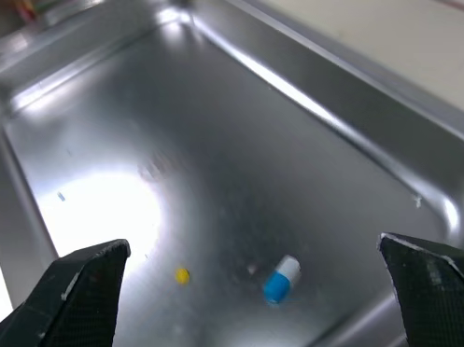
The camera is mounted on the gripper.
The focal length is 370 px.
Along its longest axis, how long is the blue-white capsule?
1: 2.2 centimeters
2: 1.0 centimeters
1

What is the distance between the camera and the blue-white capsule?
1: 25.7 centimeters
2: 8.6 centimeters
3: 44.5 centimeters
4: 14.9 centimeters
4

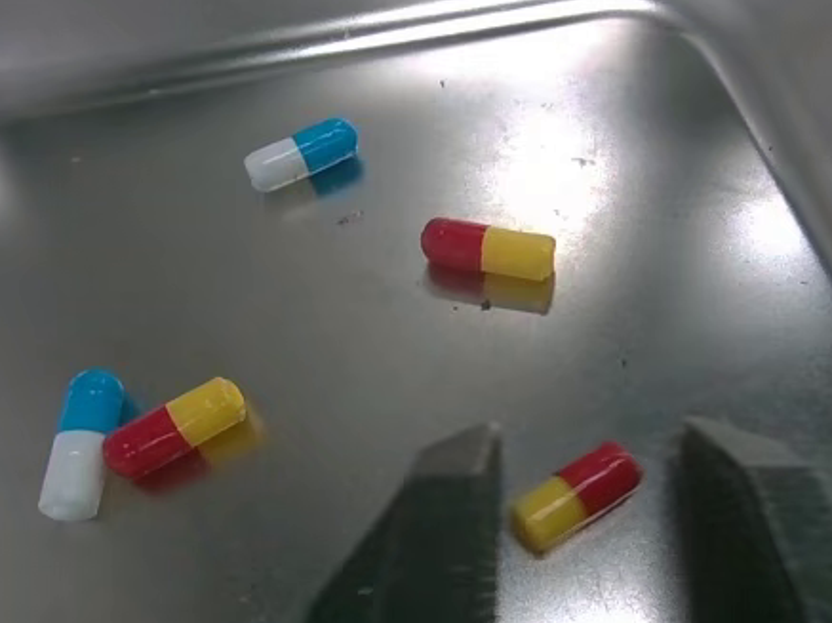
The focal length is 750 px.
Along its longest axis, how long is the red-yellow capsule?
1.8 centimeters

What is the distance between the camera and the red-yellow capsule?
1: 9.7 centimeters
2: 18.0 centimeters
1

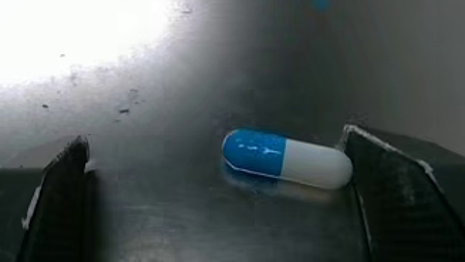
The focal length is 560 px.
What is the distance between the camera and the blue-white capsule?
1: 15.6 centimeters
2: 24.6 centimeters
3: 9.9 centimeters
4: 6.3 centimeters
3

